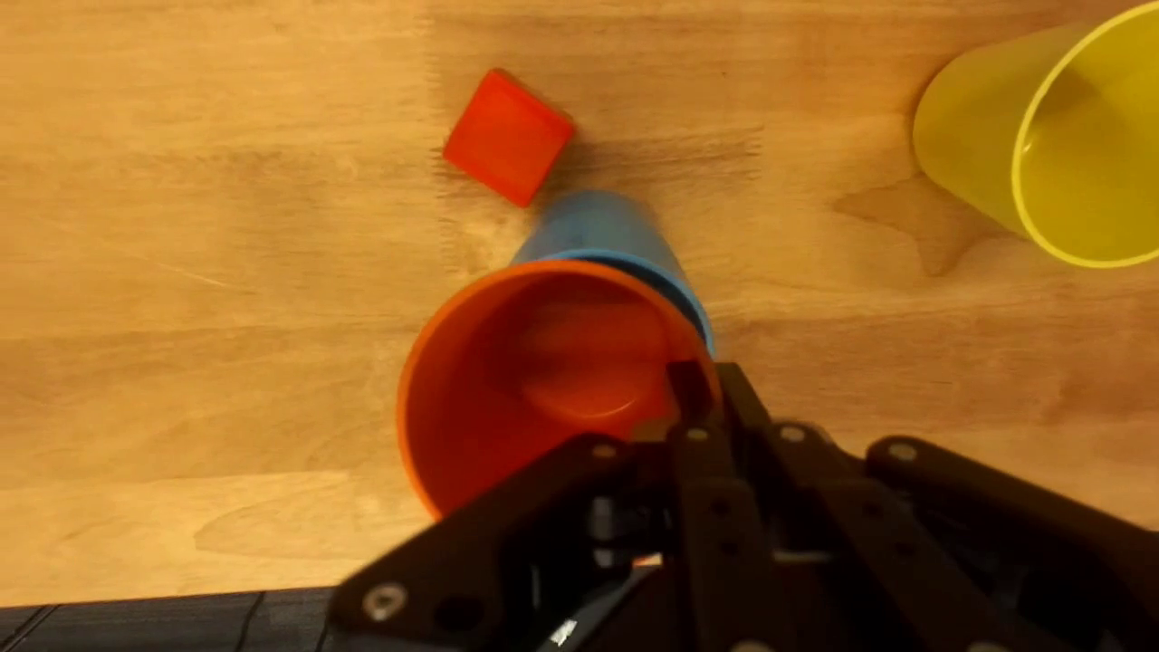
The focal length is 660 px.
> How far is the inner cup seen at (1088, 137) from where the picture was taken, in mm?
253 mm
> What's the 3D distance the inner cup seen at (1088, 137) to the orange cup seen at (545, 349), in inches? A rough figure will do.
9 in
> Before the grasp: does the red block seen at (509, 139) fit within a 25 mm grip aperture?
no
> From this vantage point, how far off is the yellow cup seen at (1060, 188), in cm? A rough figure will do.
25 cm
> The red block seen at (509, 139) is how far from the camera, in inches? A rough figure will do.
10 in
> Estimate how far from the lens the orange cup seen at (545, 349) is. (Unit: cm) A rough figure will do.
23 cm
